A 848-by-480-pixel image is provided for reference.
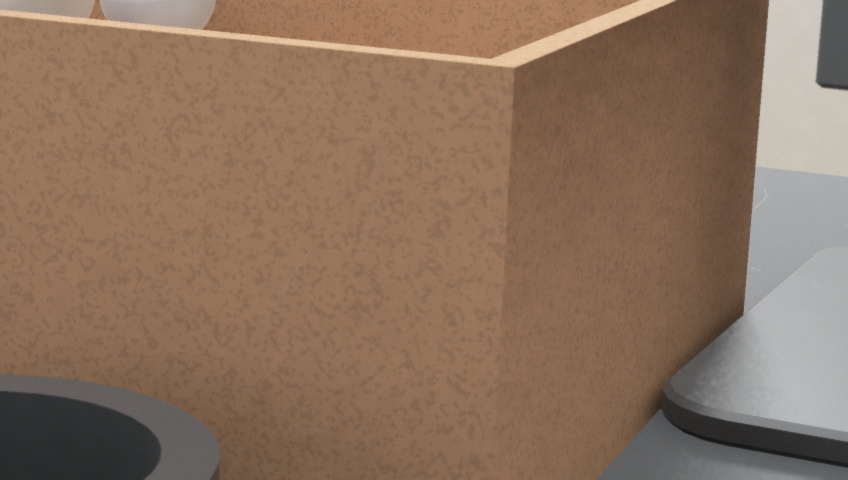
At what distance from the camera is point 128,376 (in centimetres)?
47.8

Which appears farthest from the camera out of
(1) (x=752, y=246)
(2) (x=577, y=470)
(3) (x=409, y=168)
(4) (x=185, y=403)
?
(1) (x=752, y=246)

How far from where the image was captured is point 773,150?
390.1cm

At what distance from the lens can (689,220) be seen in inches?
23.54

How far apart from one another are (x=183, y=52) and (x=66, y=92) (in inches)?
1.26

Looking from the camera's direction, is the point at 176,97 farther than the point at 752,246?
No

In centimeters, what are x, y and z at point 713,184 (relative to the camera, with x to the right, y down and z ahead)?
(8.8, -1.7, 62.2)

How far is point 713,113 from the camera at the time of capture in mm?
610

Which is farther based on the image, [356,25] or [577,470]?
[356,25]

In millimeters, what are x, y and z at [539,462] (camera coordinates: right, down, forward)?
(27, 52, 482)

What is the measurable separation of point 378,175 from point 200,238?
0.154 ft

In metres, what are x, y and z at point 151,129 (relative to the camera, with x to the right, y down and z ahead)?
(-0.061, -0.025, 0.462)

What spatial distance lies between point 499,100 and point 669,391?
6.87 inches

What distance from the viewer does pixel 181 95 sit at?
457mm

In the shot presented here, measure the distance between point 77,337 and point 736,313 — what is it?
272 mm

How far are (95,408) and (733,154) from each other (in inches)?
10.98

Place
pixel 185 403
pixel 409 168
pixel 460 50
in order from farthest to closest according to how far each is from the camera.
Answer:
pixel 460 50 > pixel 185 403 > pixel 409 168

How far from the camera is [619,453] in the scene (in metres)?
0.554

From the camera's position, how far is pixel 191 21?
689mm

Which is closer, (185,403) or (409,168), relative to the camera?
(409,168)

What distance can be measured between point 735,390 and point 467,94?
18.3 centimetres

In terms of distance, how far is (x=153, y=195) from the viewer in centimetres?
46.5

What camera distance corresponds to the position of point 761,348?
0.622 metres
